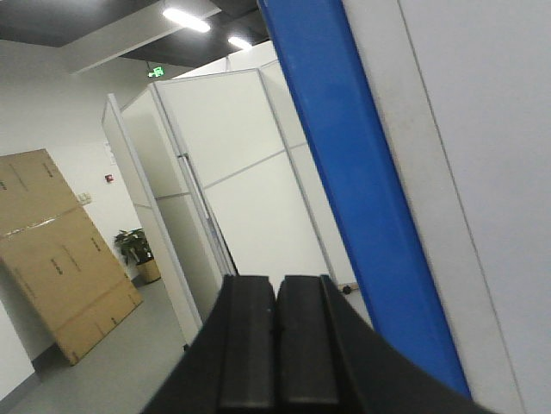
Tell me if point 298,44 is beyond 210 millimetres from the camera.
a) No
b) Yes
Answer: b
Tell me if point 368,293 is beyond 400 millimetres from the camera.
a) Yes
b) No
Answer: b
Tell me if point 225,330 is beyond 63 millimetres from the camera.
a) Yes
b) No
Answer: a
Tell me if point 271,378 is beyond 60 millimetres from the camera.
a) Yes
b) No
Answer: a
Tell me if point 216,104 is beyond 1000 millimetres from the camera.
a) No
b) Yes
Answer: b
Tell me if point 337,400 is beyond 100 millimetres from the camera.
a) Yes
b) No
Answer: b
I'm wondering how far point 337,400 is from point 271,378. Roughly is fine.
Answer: 12 millimetres
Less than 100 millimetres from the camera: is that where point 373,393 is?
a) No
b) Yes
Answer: b
